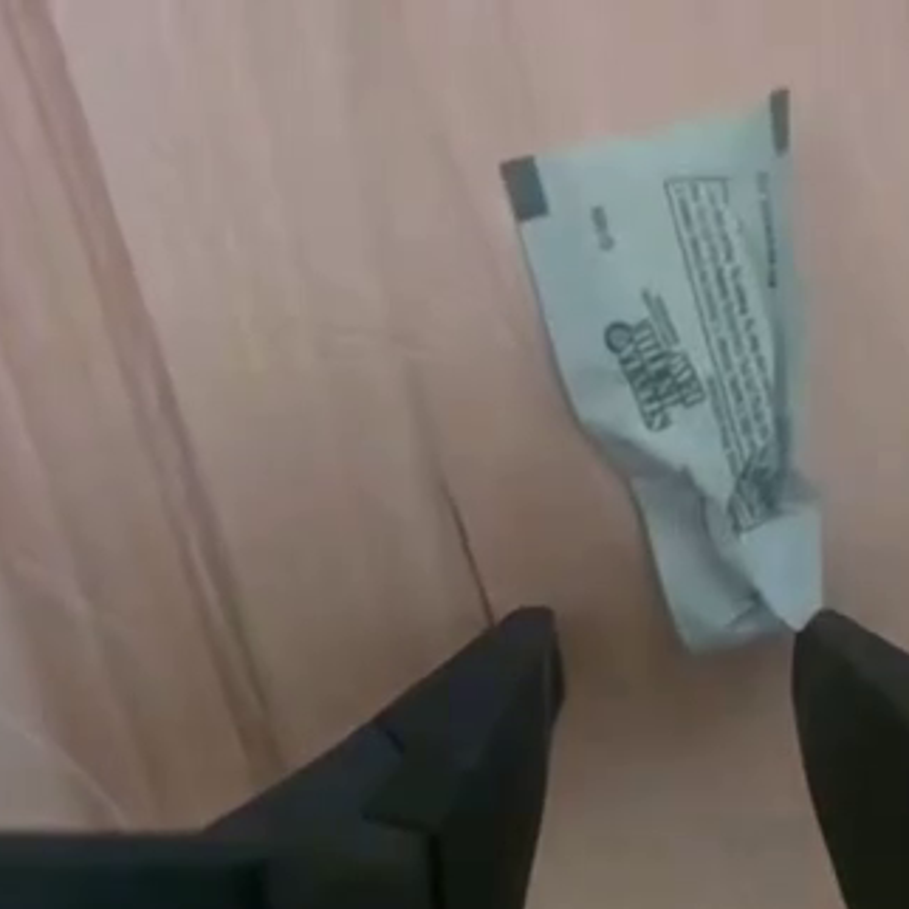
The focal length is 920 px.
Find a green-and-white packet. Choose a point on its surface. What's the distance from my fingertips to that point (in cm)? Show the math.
Where the fingertips would meet: at (670, 662), depth ~ 10.9 cm
Green-and-white packet: at (687, 359), depth ~ 9.7 cm
Forward = object depth - fingertip depth = 9.7 - 10.9 = -1.2 cm
Right of the fingertips ~ 0.1 cm
Down from the fingertips ~ -3.4 cm
Total distance = sqrt(forward**2 + right**2 + down**2) = sqrt((-1.2)**2 + 0.1**2 + (-3.4)**2) = 3.6 cm
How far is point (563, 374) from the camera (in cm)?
9.8
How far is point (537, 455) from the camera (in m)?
0.099
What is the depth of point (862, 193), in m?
0.102
